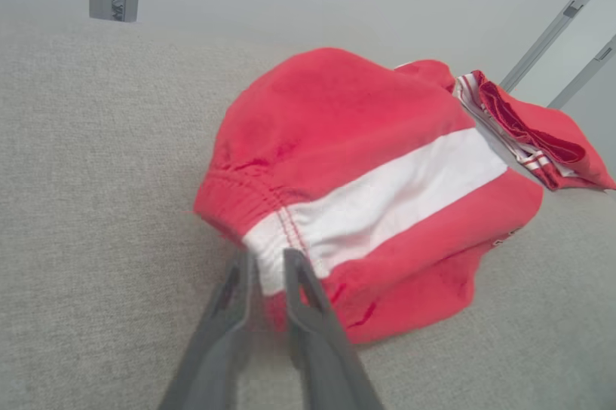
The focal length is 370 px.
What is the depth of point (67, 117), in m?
0.209
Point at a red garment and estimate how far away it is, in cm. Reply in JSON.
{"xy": [540, 133], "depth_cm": 39.2}
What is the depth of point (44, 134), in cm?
19.5
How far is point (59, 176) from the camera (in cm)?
18.0
